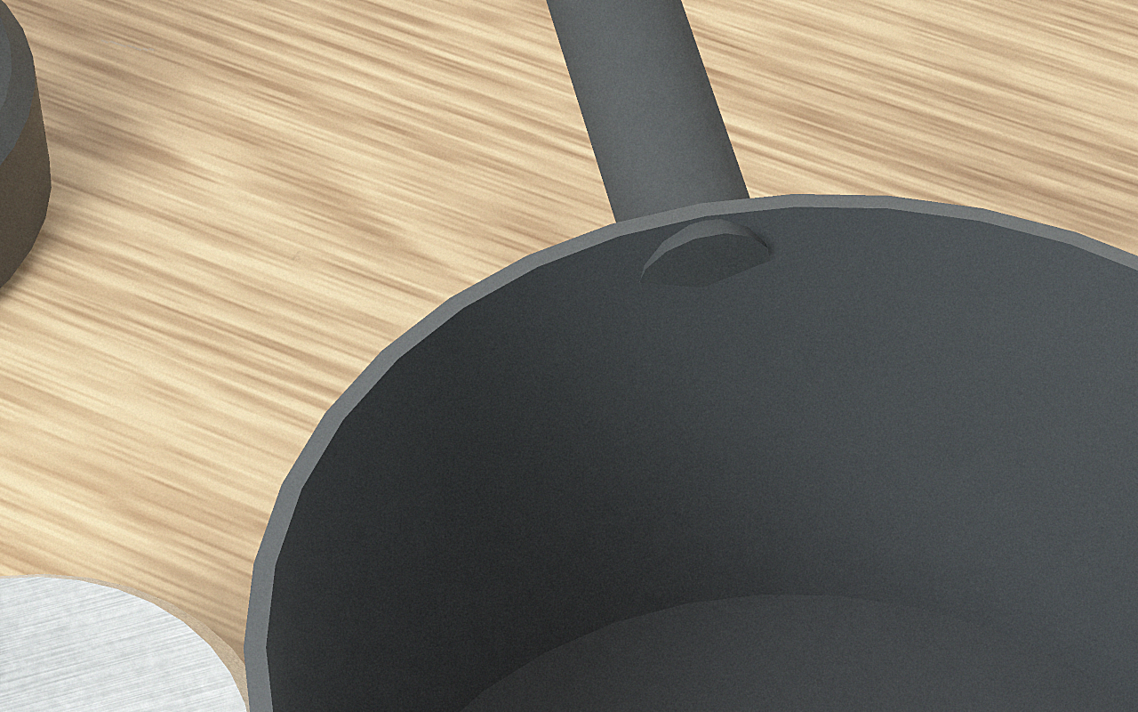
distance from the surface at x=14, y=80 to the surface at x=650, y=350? 16.5 centimetres
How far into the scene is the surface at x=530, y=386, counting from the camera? 44.4 centimetres
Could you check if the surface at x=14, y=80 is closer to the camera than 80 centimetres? yes
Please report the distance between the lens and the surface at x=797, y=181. 58.5 centimetres
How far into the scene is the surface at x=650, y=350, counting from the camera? 45.3 centimetres
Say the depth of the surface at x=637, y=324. 44.8 centimetres
